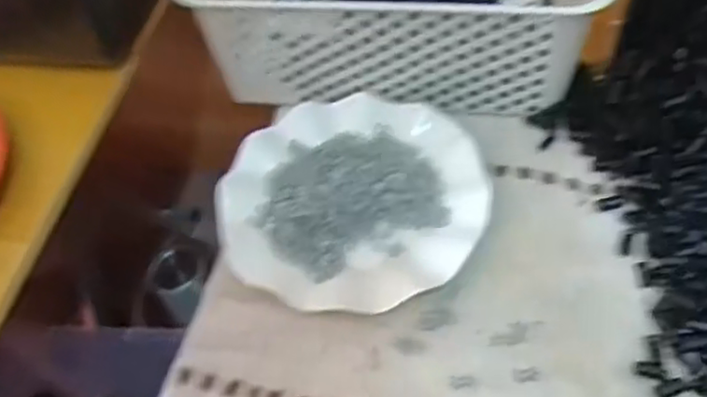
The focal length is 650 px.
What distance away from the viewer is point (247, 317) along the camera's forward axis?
0.42 m

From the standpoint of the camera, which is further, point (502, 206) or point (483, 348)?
point (502, 206)

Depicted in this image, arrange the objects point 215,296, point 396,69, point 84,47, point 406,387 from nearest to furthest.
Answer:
point 406,387, point 215,296, point 396,69, point 84,47

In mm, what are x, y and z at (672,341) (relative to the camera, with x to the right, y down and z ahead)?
(191, 85, 392)

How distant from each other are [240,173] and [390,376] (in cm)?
18.4

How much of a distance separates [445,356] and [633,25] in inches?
10.92

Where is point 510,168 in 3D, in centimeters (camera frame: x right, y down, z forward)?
(11.8, -2.2, 49.2)

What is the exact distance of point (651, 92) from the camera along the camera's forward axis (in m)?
0.47

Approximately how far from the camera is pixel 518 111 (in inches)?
20.01

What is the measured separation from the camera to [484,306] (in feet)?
1.38

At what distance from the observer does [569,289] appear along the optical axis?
1.397 ft

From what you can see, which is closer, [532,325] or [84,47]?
[532,325]

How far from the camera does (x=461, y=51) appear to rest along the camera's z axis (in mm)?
467

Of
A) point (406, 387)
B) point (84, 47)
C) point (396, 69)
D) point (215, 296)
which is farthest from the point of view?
point (84, 47)

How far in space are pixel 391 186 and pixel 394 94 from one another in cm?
8.5

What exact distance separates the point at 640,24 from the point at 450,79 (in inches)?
5.54

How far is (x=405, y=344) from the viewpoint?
411 millimetres

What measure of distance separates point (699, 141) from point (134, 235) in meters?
0.81

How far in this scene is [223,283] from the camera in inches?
17.15

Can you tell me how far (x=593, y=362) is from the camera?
15.43 inches

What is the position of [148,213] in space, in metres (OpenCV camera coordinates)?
(-0.322, 0.023, 1.024)

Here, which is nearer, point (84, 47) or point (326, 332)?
point (326, 332)

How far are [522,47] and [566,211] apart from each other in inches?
4.70
